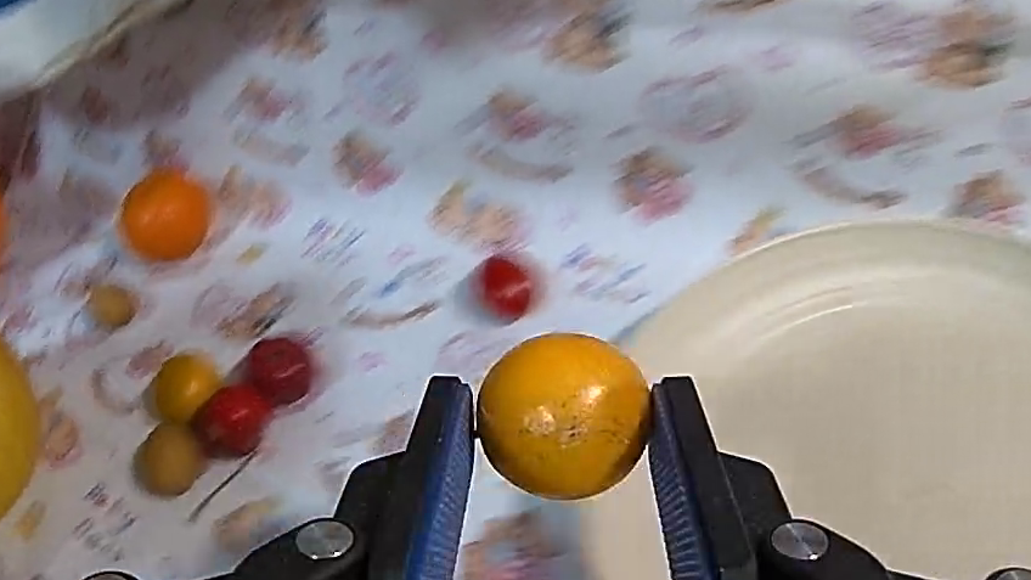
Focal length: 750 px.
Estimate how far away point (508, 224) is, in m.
0.318
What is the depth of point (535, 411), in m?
0.112
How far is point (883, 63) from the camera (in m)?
0.229
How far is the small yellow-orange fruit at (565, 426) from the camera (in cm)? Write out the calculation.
Actual span ≈ 2.7 cm
Edge pixels: (561, 333), (569, 501)
Span in pixels = sqrt((569 - 561)^2 + (501 - 333)^2) = 168 px
Distance from the camera = focal length * actual span / span in pixels = 750 * 2.7 / 168 = 12.1 cm
